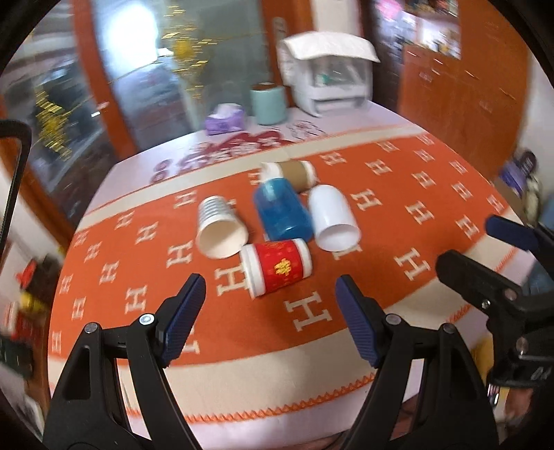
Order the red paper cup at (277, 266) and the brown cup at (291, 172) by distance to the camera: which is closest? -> The red paper cup is nearer the lens.
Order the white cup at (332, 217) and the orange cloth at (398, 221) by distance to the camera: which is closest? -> The white cup is nearer the lens.
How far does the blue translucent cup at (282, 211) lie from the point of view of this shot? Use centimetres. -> Its depth is about 30.3 cm.
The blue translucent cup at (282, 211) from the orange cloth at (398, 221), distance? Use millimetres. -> Roughly 207 mm.
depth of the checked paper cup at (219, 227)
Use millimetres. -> Close to 299 mm.
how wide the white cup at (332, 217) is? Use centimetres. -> The white cup at (332, 217): about 6.1 cm.
